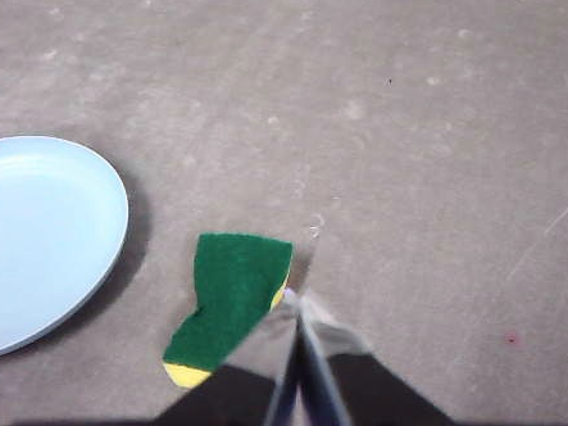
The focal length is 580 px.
depth of point (418, 152) (centimetres) = 49.1
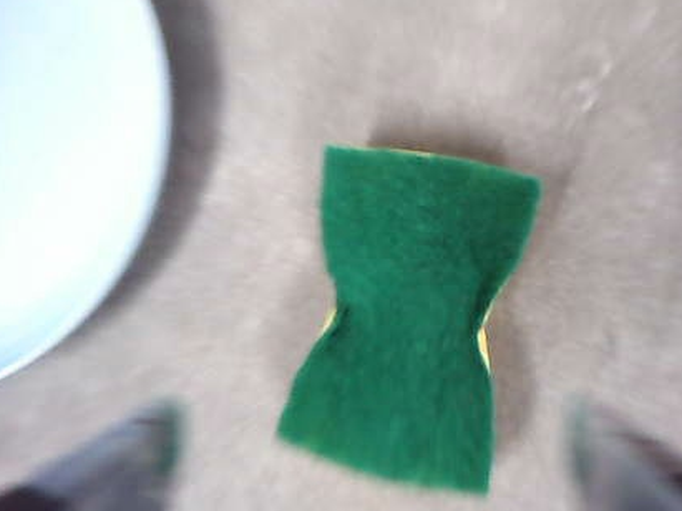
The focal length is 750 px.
depth of point (123, 63) (centimetres) = 27.2
